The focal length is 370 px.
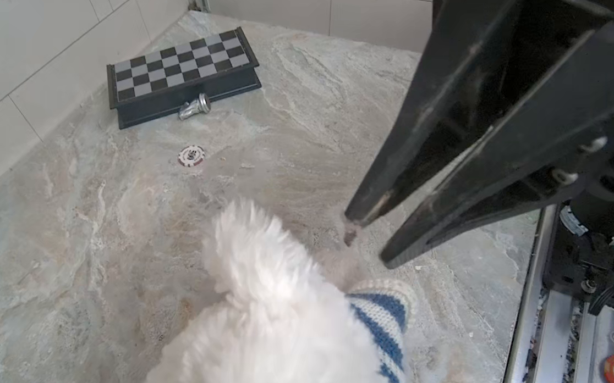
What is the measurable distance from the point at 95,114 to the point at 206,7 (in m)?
0.397

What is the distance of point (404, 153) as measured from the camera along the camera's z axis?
13.0 cm

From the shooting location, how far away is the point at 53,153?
0.565m

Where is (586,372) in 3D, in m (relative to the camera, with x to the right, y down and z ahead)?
(0.254, 0.159, 0.360)

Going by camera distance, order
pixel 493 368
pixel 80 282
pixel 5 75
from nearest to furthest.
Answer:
pixel 493 368
pixel 80 282
pixel 5 75

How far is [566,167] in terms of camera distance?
0.136 meters

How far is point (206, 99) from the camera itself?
605 millimetres

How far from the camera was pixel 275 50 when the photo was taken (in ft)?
2.380

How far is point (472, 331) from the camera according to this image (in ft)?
1.267

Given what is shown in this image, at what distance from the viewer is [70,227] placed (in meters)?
0.470

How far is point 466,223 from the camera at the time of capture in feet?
0.462

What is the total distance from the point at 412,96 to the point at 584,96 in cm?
4.2

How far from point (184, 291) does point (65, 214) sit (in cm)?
22.9

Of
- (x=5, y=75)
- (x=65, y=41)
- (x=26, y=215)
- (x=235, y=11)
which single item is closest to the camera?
(x=26, y=215)

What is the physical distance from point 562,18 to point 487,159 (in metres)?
0.038

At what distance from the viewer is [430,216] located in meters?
0.124

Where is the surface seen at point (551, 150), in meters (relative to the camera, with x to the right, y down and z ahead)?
(0.064, -0.009, 0.111)

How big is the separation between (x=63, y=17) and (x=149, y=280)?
1.544 ft

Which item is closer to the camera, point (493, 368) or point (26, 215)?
point (493, 368)

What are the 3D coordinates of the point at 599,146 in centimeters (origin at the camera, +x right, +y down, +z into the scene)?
(8.4, -1.1, 12.4)

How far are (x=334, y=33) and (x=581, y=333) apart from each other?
0.643m

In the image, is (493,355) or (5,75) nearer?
(493,355)

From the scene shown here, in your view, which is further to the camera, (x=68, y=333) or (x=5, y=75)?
(x=5, y=75)
